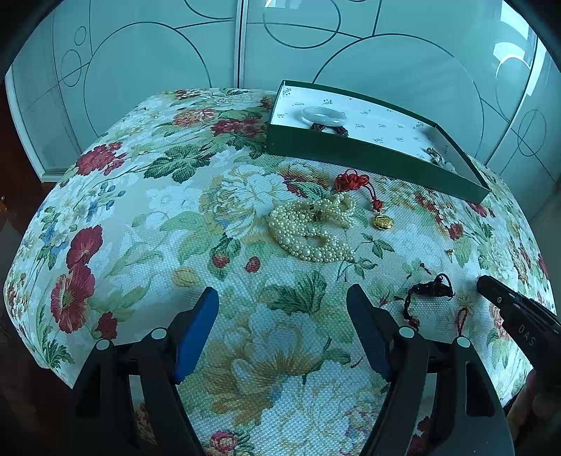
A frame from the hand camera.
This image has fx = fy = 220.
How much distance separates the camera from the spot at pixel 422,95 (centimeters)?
~32.8 cm

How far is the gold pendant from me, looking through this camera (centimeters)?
~17.3 cm

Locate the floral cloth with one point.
140,210

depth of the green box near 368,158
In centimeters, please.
~20.6 cm

